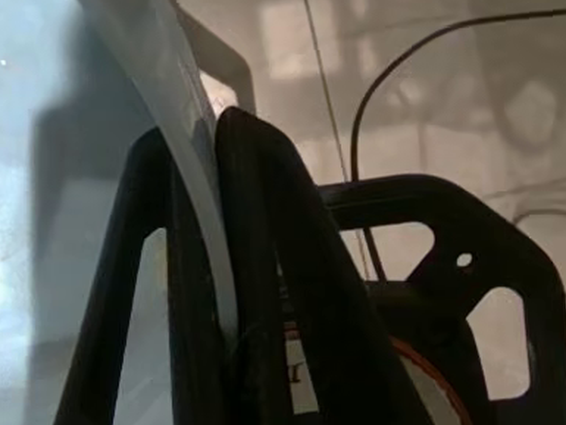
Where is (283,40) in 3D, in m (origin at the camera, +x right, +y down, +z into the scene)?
(-0.003, -0.189, 1.050)

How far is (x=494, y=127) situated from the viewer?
3.629 feet

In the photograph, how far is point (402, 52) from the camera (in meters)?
1.066

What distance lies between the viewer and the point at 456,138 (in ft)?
3.632

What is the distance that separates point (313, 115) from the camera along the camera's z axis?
108.4 cm

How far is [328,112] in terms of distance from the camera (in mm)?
1084

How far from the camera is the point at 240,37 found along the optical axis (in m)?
1.046

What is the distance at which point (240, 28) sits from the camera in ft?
3.418

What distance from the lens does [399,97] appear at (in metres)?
1.084

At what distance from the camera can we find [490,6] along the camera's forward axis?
105.5cm
